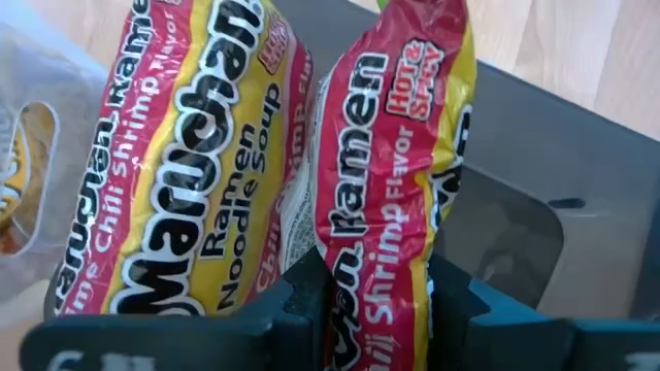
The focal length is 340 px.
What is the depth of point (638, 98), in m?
0.192
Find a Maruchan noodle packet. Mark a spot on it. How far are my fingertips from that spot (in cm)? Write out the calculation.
Where the fingertips would meet: pixel (363, 247), depth ≈ 11.0 cm
Maruchan noodle packet: pixel (172, 248), depth ≈ 8.7 cm
Ahead = object depth − fingertip depth = 8.7 − 11.0 = -2.3 cm
Right of the fingertips ≈ -5.2 cm
Down from the fingertips ≈ -0.3 cm
Distance = √(ahead² + right² + down²) = √((-2.3)² + (-5.2)² + (-0.3)²) = 5.7 cm
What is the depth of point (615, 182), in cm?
19.0
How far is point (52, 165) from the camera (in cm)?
13.9
